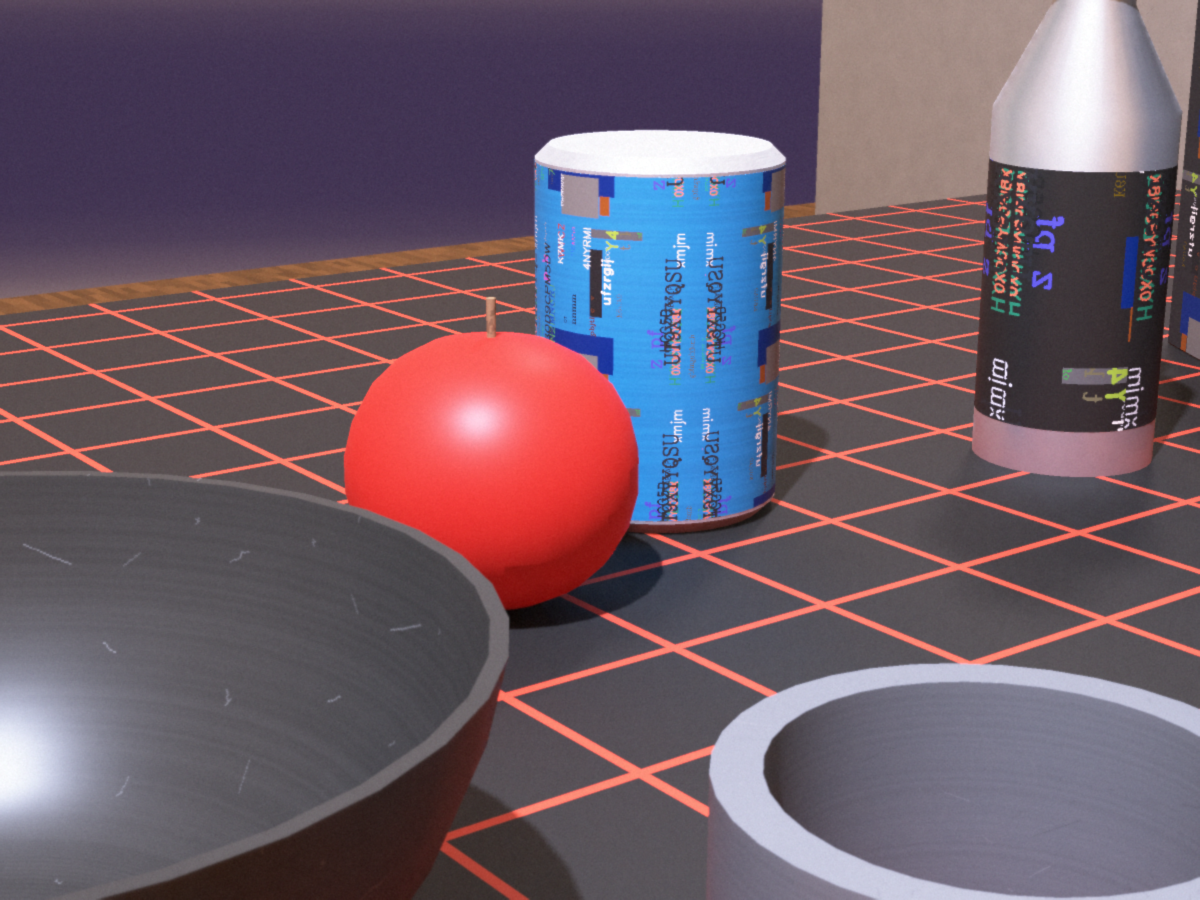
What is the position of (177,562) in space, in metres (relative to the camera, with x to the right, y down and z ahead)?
(-0.082, 0.022, 0.376)

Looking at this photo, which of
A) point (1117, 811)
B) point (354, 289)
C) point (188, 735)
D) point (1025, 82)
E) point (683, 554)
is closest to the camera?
point (1117, 811)

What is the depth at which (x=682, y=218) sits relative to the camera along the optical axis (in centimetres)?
53.8

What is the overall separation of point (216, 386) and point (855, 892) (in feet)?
1.67

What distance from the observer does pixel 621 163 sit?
53.8cm

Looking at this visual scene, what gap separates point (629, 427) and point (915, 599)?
0.299ft

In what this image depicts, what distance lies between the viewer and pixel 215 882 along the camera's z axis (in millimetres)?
228

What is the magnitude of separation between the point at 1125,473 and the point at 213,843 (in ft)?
1.23

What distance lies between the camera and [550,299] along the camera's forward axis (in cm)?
56.2

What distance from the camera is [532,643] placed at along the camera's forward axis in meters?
0.48

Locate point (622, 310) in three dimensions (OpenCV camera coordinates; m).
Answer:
(0.006, -0.040, 0.546)

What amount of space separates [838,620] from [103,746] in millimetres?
204

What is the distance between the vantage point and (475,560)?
1.553 ft

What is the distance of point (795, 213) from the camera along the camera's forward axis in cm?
612.9

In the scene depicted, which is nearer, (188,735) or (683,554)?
(188,735)

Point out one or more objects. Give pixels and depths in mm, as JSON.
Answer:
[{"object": "can", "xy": [672, 305], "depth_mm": 544}]

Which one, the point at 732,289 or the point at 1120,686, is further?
the point at 732,289

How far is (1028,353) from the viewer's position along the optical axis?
0.62 meters
